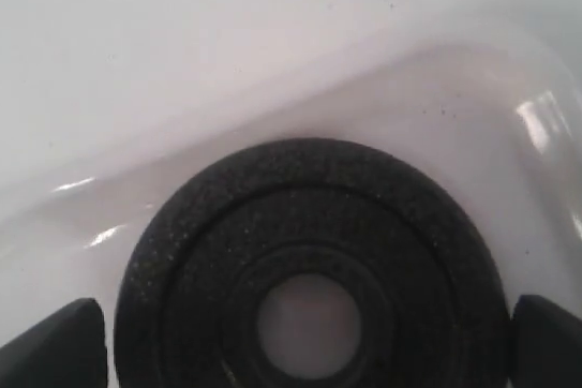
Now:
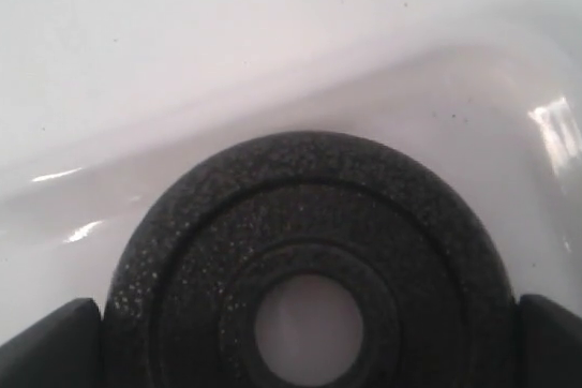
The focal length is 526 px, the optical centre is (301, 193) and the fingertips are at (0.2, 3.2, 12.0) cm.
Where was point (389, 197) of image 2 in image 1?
[376, 197]
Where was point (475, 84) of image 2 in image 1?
[463, 81]
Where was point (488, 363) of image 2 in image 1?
[483, 348]
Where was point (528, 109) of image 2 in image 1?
[516, 105]
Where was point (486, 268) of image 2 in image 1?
[473, 257]
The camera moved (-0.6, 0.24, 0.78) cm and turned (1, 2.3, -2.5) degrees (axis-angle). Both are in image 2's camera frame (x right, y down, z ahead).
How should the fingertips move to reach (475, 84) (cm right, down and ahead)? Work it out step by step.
In image 1: (463, 81)
Lens distortion: small
With the camera's turn undone = (463, 81) rotated by (-1, -2.3, 2.5) degrees = (444, 98)
Disparity in x = 444 - 475 = -31 px
Pixels from centre = 444 - 301 = 143 px
Depth = (focal length * move right - pixels from centre * move ahead) / disparity = (526 * (-0.6) - 143 * 0.78) / (-31) = (-315.6 - 111.54) / (-31) = -427.14 / (-31) = 13.8 cm
Right of the camera = (x - centre x) * depth / focal length = (475 - 301) * 13.8 / 526 = 4.6 cm
Down from the camera = (y - centre y) * depth / focal length = (84 - 193) * 13.8 / 526 = -2.9 cm
From the fingertips = (right, down, depth) - fingertips = (4.6, -2.9, 13.8) - (0.2, 3.2, 12.0) = (4.4, -6.1, 1.8) cm
Between the fingers? no
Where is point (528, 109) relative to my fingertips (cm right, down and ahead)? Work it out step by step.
In image 1: (516, 105)
Lens distortion: small
With the camera's turn undone = (516, 105) rotated by (-1, -2.3, 2.5) degrees = (495, 125)
Disparity in x = 495 - 528 = -33 px
Pixels from centre = 495 - 301 = 194 px
Depth = (focal length * move right - pixels from centre * move ahead) / disparity = (526 * (-0.6) - 194 * 0.78) / (-33) = (-315.6 - 151.32) / (-33) = -466.92 / (-33) = 14.1 cm
Right of the camera = (x - centre x) * depth / focal length = (528 - 301) * 14.1 / 526 = 6.1 cm
Down from the camera = (y - centre y) * depth / focal length = (109 - 193) * 14.1 / 526 = -2.3 cm
From the fingertips = (right, down, depth) - fingertips = (6.1, -2.3, 14.1) - (0.2, 3.2, 12.0) = (5.9, -5.5, 2.1) cm
Between the fingers? no
